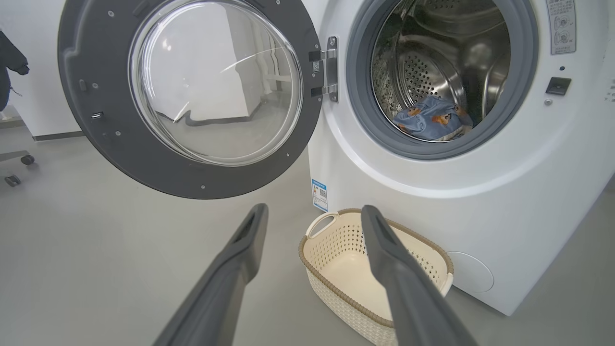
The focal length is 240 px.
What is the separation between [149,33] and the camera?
12.91 inches

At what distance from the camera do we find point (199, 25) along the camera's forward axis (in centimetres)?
35.1

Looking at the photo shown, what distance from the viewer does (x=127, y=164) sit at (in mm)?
388

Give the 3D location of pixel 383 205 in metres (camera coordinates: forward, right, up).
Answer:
(0.572, 0.185, -0.083)

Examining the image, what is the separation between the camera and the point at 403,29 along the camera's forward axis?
656 mm

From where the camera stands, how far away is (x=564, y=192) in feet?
1.033

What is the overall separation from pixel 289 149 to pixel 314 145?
0.144m

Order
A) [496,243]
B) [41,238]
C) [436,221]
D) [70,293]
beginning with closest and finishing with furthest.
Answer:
1. [496,243]
2. [436,221]
3. [70,293]
4. [41,238]

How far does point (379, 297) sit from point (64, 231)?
1.042 meters

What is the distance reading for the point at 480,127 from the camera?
0.375 meters

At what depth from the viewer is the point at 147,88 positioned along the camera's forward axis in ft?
1.153

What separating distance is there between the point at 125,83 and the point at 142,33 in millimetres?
76

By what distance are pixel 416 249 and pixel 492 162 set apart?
0.240 meters

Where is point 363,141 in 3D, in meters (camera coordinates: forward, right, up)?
(0.559, 0.135, 0.070)

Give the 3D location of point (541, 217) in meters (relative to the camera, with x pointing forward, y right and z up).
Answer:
(0.348, 0.357, -0.071)

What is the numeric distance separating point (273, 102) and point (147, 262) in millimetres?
577

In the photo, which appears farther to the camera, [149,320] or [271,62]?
[149,320]

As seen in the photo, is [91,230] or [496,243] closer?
[496,243]

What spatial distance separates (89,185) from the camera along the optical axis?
1070 millimetres

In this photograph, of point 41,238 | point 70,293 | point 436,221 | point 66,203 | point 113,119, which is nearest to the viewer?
point 113,119

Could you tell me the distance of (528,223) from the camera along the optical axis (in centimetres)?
36.4

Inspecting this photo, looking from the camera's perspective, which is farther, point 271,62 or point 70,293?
point 70,293

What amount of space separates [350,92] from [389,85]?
0.262m
